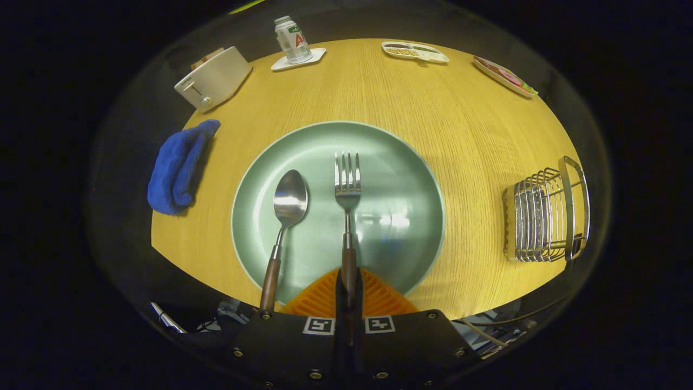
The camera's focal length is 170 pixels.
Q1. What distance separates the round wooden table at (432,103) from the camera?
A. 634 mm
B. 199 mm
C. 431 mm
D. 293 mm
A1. B.

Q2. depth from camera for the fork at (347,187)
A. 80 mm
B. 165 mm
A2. B.

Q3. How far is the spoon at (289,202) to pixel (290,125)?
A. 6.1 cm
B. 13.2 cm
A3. B.

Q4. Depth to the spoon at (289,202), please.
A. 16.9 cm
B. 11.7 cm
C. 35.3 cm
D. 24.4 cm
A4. A.

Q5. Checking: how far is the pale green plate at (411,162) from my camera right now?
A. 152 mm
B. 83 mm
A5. A.

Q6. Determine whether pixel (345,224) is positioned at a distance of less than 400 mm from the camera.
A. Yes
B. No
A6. A.

